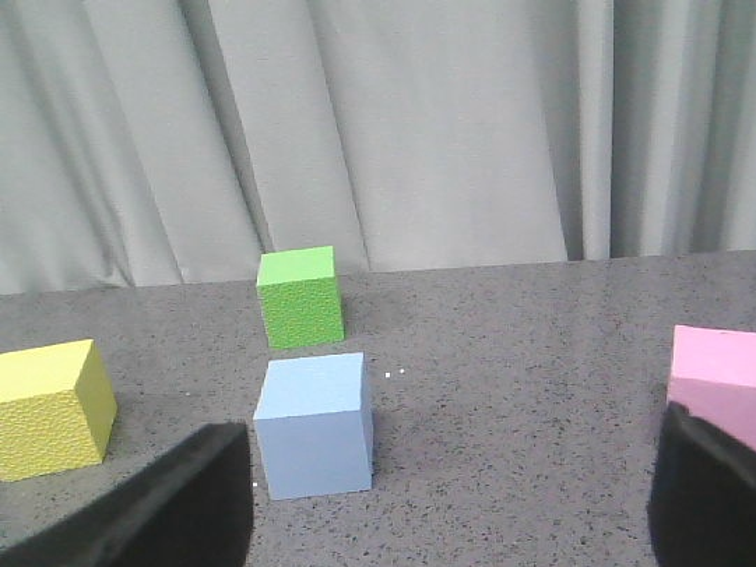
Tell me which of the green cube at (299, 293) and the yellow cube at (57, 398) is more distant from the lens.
The green cube

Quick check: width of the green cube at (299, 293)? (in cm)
5.9 centimetres

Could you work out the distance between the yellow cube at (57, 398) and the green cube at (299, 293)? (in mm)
182 millimetres

